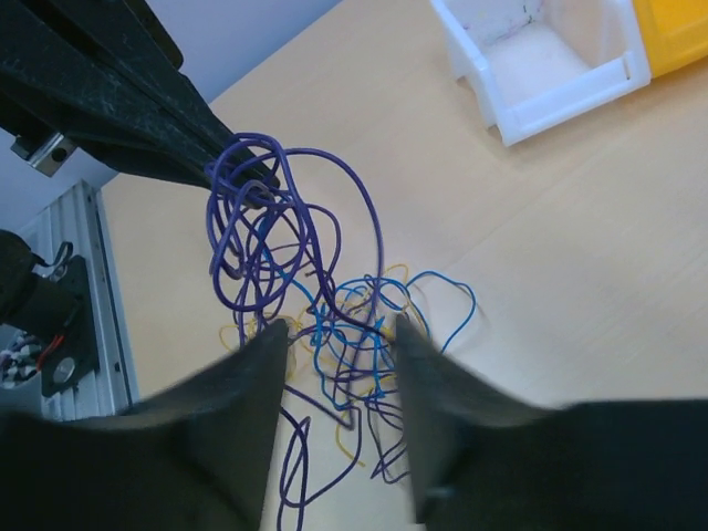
farthest of the spot at pixel (575,230) and the spot at pixel (175,243): the spot at pixel (175,243)
farther one between the spot at pixel (334,227) and the spot at pixel (691,271): the spot at pixel (334,227)
depth reading for the spot at pixel (654,111): 35.5 centimeters
3D distance between the spot at pixel (59,62) and the spot at pixel (175,243): 41.8 centimeters
direct distance the spot at pixel (654,111)–the spot at pixel (691,271): 15.2 centimeters
the spot at pixel (59,62) vs the spot at pixel (591,386) closest: the spot at pixel (59,62)
